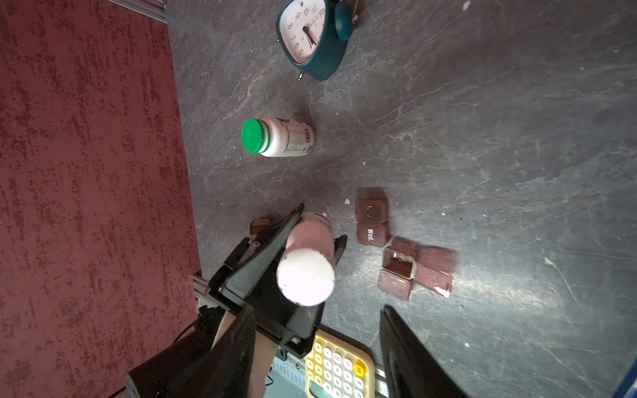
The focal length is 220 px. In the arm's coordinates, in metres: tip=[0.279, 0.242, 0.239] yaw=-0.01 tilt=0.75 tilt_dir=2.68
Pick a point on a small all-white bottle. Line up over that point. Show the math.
Small all-white bottle: at (306, 272)
Going straight down, the gripper lands at: (433, 212)
Error right in the image ~ -0.019 m
Error up in the image ~ 0.007 m, ignoring height (the point only appears below the landing spot because of the viewpoint)
Image right, in the arm's axes = (cos(yaw), sin(yaw)) = (cos(-0.01), sin(-0.01)) = (1.000, -0.010)
Image up, in the arm's axes = (-sin(yaw), cos(yaw)) = (0.010, 1.000)
Move = error right * image right + error up * image up = -0.019 * (1.000, -0.010) + 0.007 * (0.010, 1.000) = (-0.019, 0.007) m
Goal = tip + move = (0.279, 0.242) + (-0.019, 0.007) = (0.260, 0.249) m
Distance to move = sqrt((-0.019)**2 + 0.007**2) = 0.02025 m
Lined up to begin with (within 0.02 m)? 0.02025 >= 0.02, so no
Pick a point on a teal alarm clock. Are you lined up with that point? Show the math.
Teal alarm clock: at (314, 34)
Going straight down, the gripper lands at: (433, 212)
Error right in the image ~ -0.138 m
Error up in the image ~ 0.203 m
Image right, in the arm's axes = (cos(yaw), sin(yaw)) = (cos(-0.01), sin(-0.01)) = (1.000, -0.010)
Image up, in the arm's axes = (-sin(yaw), cos(yaw)) = (0.010, 1.000)
Move = error right * image right + error up * image up = -0.138 * (1.000, -0.010) + 0.203 * (0.010, 1.000) = (-0.136, 0.204) m
Goal = tip + move = (0.279, 0.242) + (-0.136, 0.204) = (0.143, 0.446) m
Distance to move = sqrt((-0.136)**2 + 0.204**2) = 0.245 m
Lined up (within 0.02 m)? 0.245 >= 0.02, so no
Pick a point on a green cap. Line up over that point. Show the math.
Green cap: at (253, 136)
Going straight down, the gripper lands at: (433, 212)
Error right in the image ~ -0.187 m
Error up in the image ~ 0.086 m
Image right, in the arm's axes = (cos(yaw), sin(yaw)) = (cos(-0.01), sin(-0.01)) = (1.000, -0.010)
Image up, in the arm's axes = (-sin(yaw), cos(yaw)) = (0.010, 1.000)
Move = error right * image right + error up * image up = -0.187 * (1.000, -0.010) + 0.086 * (0.010, 1.000) = (-0.186, 0.088) m
Goal = tip + move = (0.279, 0.242) + (-0.186, 0.088) = (0.093, 0.330) m
Distance to move = sqrt((-0.186)**2 + 0.088**2) = 0.206 m
Lined up to begin with (within 0.02 m)? 0.206 >= 0.02, so no
